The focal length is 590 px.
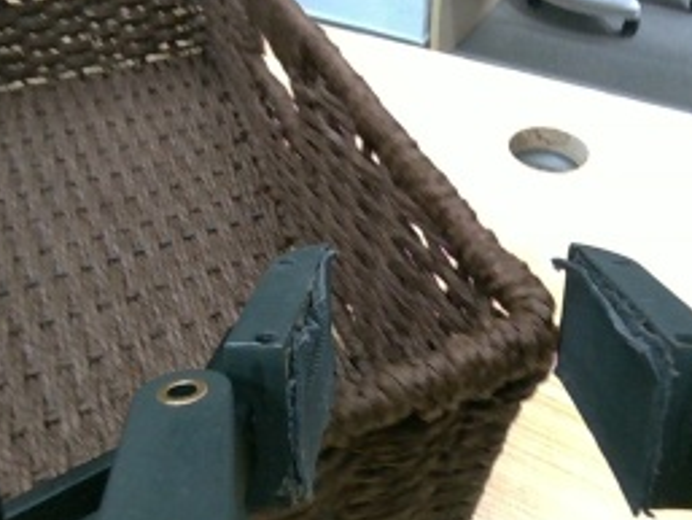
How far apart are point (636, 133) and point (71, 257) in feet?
1.109

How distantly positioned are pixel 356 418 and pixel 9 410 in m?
0.194

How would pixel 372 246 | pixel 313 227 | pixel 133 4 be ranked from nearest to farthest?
1. pixel 372 246
2. pixel 313 227
3. pixel 133 4

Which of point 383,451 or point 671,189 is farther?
point 671,189

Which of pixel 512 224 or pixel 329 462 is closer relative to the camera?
pixel 329 462

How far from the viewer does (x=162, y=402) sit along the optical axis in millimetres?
67

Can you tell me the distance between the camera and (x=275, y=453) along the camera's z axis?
75 mm

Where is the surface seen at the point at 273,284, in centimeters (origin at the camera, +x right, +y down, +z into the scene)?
(-1.1, 0.4, 8.9)

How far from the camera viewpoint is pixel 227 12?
1.082 feet

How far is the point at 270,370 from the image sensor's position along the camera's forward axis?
0.072m

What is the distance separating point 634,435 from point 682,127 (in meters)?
0.364

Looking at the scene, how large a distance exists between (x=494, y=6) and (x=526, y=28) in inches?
6.89

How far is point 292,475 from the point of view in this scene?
7.6cm

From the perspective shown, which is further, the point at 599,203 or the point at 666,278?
the point at 599,203

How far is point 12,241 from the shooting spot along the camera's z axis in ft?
0.980

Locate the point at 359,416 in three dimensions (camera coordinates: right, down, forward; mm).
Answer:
(2, 26, 98)

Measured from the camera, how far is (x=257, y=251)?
0.289m

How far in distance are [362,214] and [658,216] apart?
0.195 m

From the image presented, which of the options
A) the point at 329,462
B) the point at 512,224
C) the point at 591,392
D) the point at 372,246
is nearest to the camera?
the point at 591,392

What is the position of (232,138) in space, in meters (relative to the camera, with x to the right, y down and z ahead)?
(-0.065, -0.070, 0.345)

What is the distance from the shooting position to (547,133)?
0.368 meters

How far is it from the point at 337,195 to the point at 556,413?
123mm

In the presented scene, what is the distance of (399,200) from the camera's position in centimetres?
17.2
